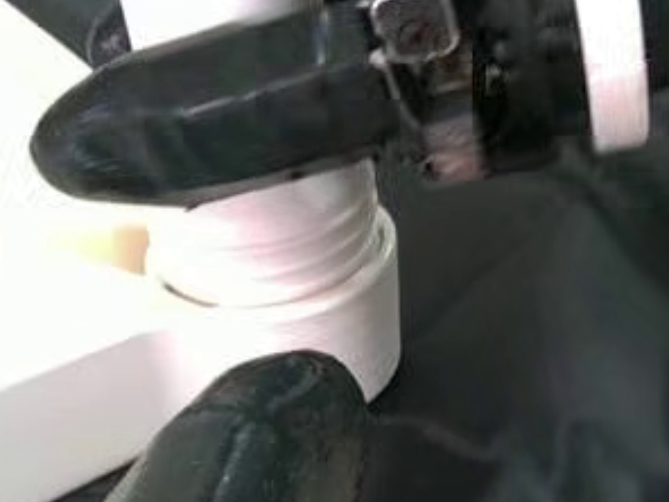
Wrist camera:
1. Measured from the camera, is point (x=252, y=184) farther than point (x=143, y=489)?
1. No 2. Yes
2
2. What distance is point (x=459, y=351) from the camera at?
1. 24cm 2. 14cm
1
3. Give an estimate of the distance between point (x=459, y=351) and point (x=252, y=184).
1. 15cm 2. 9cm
2
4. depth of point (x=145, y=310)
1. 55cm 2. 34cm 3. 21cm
3
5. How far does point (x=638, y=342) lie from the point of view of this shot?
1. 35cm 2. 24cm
2
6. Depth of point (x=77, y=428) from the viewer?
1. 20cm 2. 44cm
1
